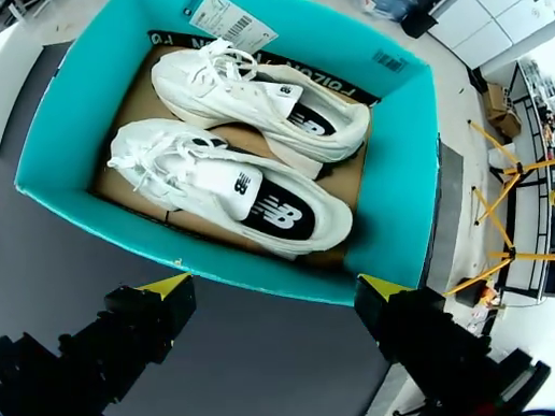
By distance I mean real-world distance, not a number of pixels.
Report the point-to-point distance between the spot at (298, 258) and the spot at (354, 250). Use a full sentence.
The straight-line distance between the spot at (298, 258) and the spot at (354, 250) is 7.7 centimetres.

How much distance separates the camera from the spot at (443, 223)? Use a full sentence.
The spot at (443, 223) sits 36.7 centimetres from the camera.

What distance is the spot at (256, 306) from the camera at? Use a full sentence.
From where the picture was taken, the spot at (256, 306) is about 29.5 centimetres away.

Is the separation between the spot at (298, 258) and the camera under 17 centimetres? (Y/N)
N

Where along the depth axis is the spot at (168, 147), counting from the camera? Use a full sentence.
By my estimate, the spot at (168, 147) is 19.3 centimetres from the camera.

am i right that the spot at (125, 115) is further from camera than the spot at (101, 204)
(Y/N)
Y

I need to know if the spot at (354, 250) is closer than 50 centimetres to the camera. (Y/N)
Y

